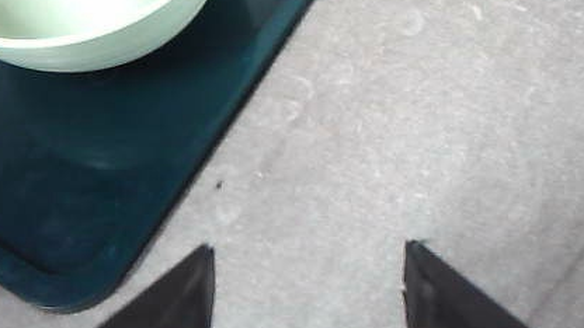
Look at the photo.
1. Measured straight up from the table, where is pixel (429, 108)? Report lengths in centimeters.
0.0 centimeters
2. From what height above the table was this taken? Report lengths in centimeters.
24.9 centimeters
